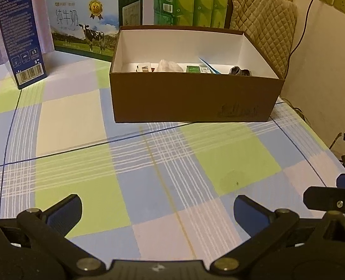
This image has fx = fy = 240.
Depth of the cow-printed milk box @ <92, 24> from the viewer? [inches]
approx. 22.2in
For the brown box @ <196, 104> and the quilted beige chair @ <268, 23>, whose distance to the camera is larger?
the quilted beige chair
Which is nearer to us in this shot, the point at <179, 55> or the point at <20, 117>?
the point at <20, 117>
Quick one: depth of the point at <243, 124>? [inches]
approx. 19.7in
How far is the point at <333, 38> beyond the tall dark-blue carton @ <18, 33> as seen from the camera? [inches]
approx. 12.1in
